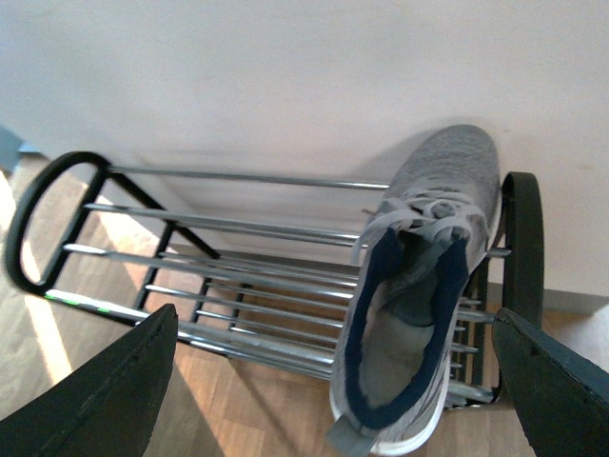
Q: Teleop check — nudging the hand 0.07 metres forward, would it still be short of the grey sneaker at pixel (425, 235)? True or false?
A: True.
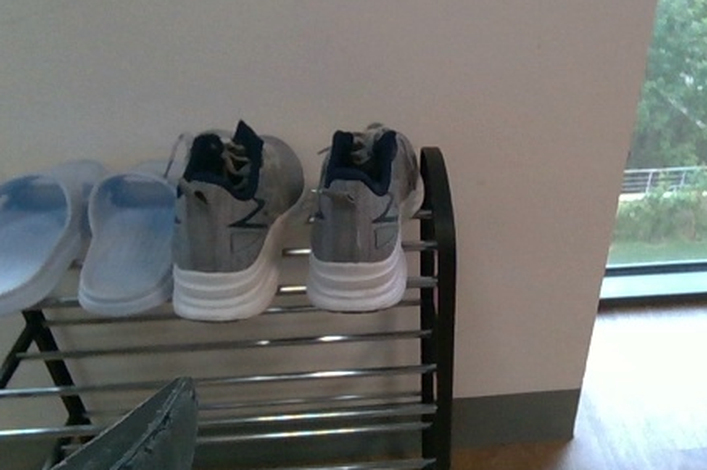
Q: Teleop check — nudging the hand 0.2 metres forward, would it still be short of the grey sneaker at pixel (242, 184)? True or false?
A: True.
